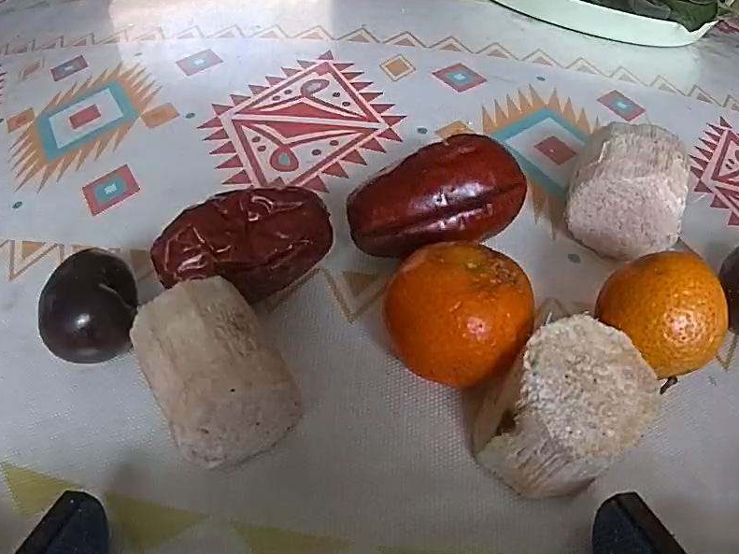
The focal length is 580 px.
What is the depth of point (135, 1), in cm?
28.1
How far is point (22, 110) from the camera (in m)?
0.213
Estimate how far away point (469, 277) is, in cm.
11.5
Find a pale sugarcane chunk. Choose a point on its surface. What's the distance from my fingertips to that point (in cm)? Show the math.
Where the fingertips would meet: at (351, 480), depth ≈ 13.1 cm
Pale sugarcane chunk: at (222, 390), depth ≈ 10.1 cm
Ahead = object depth - fingertip depth = 10.1 - 13.1 = -3.0 cm
Right of the fingertips ≈ -2.3 cm
Down from the fingertips ≈ -2.4 cm
Straight-line distance = √(ahead² + right² + down²) = √((-3.0)² + (-2.3)² + (-2.4)²) = 4.5 cm
